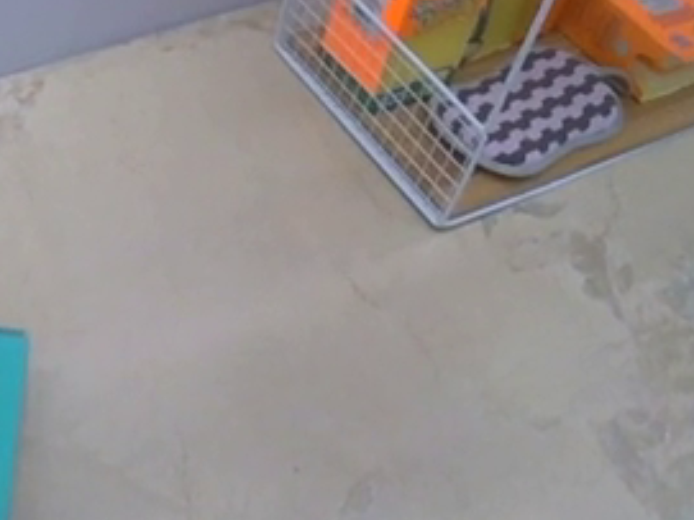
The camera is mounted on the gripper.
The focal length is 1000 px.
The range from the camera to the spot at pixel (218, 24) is 30.1 inches.
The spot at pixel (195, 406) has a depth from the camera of 21.2 inches.
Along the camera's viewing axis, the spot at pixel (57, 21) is 26.5 inches out.
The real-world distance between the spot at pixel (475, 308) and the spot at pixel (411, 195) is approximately 3.7 inches.
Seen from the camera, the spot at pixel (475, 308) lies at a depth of 25.2 inches.
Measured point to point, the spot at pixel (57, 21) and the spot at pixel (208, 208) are 6.6 inches apart.
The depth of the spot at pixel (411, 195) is 27.0 inches.
